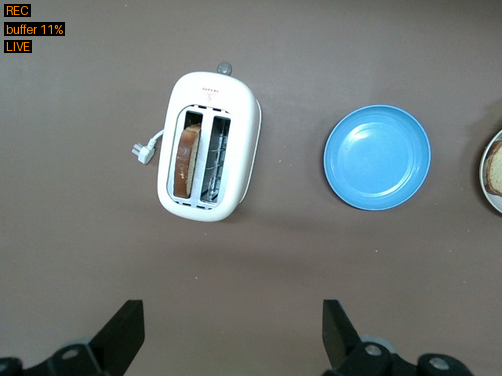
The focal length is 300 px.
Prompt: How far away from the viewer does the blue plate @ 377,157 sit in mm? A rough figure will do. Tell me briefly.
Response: About 586 mm from the camera.

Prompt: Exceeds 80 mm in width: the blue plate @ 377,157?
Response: Yep

